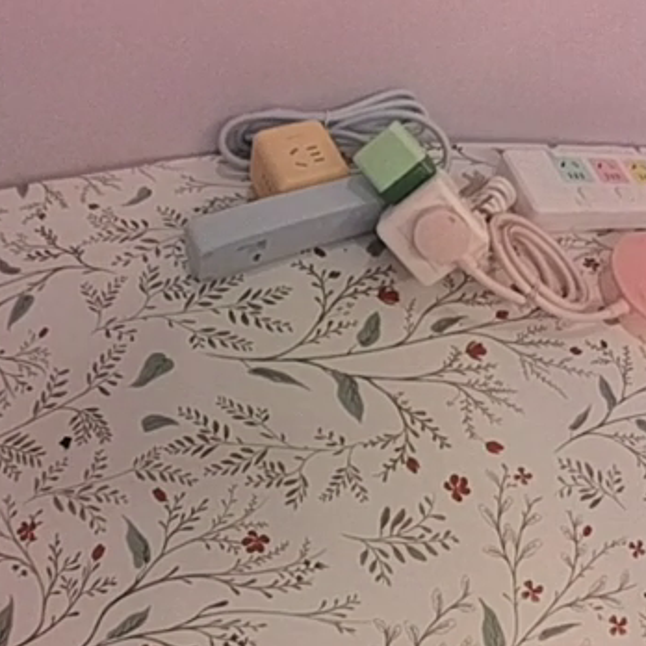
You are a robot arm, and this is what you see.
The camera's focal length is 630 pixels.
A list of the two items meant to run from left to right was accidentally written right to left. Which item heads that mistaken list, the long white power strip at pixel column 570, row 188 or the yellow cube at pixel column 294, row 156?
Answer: The long white power strip
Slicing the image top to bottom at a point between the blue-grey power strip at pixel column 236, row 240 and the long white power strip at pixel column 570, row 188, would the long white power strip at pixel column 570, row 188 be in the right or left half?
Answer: Right
